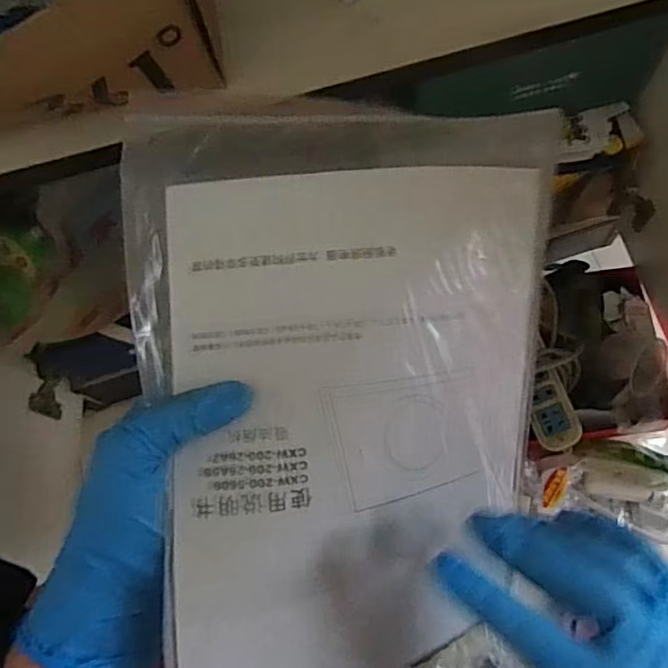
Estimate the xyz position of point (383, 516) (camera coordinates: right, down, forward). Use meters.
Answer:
(0.026, 0.087, 0.284)

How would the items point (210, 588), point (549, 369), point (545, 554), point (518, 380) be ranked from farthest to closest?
1. point (549, 369)
2. point (518, 380)
3. point (210, 588)
4. point (545, 554)

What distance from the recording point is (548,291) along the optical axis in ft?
2.413

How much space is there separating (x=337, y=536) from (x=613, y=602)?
12.2cm

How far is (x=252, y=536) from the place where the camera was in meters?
0.269

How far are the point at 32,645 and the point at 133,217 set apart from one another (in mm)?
189

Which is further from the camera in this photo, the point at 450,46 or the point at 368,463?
the point at 450,46

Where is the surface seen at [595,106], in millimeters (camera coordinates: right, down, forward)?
(314, -271, 656)

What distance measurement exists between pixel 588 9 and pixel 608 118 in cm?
23.2

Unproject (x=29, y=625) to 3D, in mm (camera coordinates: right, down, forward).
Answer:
(-127, 125, 280)

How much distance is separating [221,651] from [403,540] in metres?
0.093

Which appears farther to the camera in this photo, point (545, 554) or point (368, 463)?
point (368, 463)

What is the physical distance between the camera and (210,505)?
0.271 metres

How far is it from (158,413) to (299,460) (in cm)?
6.2

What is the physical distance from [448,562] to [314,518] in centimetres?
6.6

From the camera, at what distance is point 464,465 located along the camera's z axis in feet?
0.984

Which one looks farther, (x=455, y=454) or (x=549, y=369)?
(x=549, y=369)

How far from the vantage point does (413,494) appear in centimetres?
28.8

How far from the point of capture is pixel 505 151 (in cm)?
27.6

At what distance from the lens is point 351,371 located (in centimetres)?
26.9

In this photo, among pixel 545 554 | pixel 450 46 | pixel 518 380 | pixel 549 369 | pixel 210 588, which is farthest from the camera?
pixel 549 369

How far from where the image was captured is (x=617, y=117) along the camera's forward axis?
658mm

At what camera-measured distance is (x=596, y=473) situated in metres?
0.738
